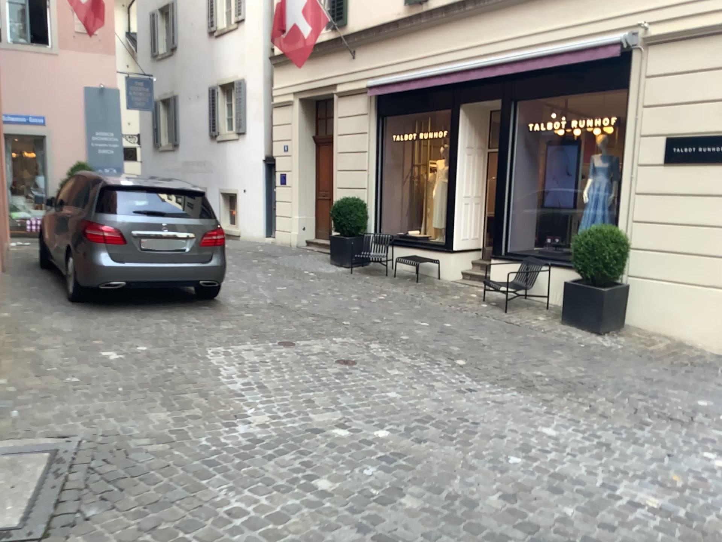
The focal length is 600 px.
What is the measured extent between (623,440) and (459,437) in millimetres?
1136

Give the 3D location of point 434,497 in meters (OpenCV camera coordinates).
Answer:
(0.38, 1.07, 2.83)

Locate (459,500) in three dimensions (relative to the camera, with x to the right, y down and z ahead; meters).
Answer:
(0.50, 1.08, 2.83)

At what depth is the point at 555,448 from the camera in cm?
361

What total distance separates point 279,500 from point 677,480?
2231mm

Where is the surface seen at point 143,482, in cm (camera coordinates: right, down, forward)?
(-97, 97, 274)

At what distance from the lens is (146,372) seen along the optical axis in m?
4.44

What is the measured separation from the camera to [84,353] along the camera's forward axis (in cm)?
480

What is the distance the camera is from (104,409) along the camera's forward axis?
3629mm

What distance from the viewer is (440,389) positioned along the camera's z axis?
4.64 metres

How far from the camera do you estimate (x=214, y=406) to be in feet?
12.6

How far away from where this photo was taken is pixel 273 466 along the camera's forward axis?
302 centimetres

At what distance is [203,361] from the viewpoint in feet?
15.9

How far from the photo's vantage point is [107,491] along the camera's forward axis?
2641 mm

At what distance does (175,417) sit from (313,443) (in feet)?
2.88
